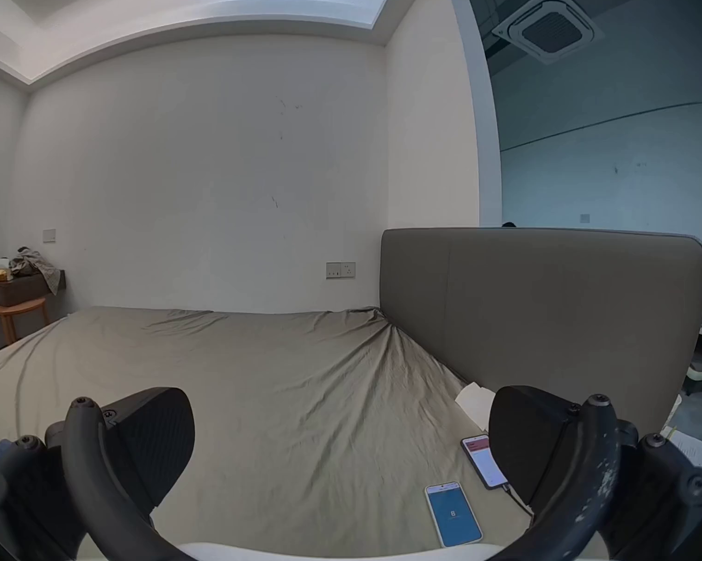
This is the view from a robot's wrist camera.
Along the optical axis, the point at (367, 267) lies beyond the point at (442, 69) by 0.8 m.
